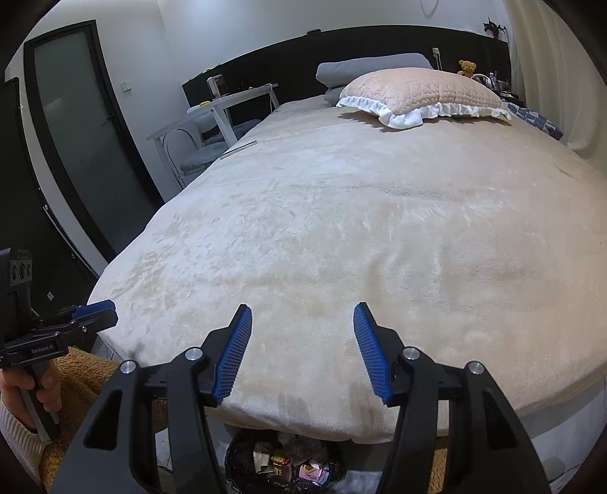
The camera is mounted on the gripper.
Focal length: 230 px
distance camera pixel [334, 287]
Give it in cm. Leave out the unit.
24.5
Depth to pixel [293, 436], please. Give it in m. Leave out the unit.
0.459
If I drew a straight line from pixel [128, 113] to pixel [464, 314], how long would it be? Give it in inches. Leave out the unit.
82.9
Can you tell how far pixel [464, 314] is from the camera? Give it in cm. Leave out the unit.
17.9
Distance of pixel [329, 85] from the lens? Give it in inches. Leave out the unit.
44.1
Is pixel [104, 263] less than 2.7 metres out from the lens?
Yep
